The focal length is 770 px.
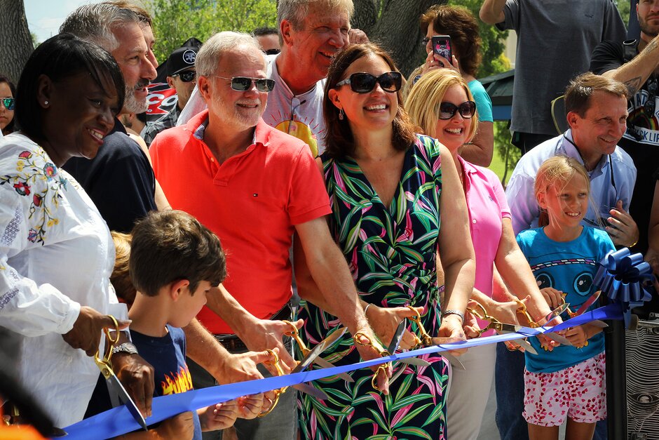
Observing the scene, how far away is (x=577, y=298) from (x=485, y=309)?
82cm

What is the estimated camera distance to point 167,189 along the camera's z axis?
3123 mm

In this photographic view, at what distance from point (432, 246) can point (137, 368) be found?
135cm

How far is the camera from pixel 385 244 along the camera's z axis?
2.95 metres

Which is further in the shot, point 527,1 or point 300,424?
point 527,1

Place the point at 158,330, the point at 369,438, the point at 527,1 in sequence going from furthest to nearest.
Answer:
the point at 527,1
the point at 369,438
the point at 158,330

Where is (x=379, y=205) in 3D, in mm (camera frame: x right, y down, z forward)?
(193, -57, 2953)

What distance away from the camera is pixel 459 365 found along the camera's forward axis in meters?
3.46

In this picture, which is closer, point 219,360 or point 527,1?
point 219,360

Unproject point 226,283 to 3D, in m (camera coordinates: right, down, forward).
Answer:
(-0.41, 0.25, 3.04)

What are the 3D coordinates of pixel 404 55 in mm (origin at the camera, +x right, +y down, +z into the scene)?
(867, -1888, 8805)

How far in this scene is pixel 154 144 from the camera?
3.20m

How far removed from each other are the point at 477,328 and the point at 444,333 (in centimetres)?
24

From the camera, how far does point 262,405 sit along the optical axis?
95.7 inches

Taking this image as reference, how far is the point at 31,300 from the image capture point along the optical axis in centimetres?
182

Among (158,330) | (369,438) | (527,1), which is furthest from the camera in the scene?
(527,1)

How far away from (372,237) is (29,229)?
1.39 meters

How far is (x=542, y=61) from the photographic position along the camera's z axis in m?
5.79

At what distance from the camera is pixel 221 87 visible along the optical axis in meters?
3.10

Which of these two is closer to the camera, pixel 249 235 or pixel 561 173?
pixel 249 235

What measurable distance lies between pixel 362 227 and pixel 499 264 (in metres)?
0.94

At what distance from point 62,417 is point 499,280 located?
2292mm

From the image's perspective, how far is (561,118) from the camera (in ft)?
17.4
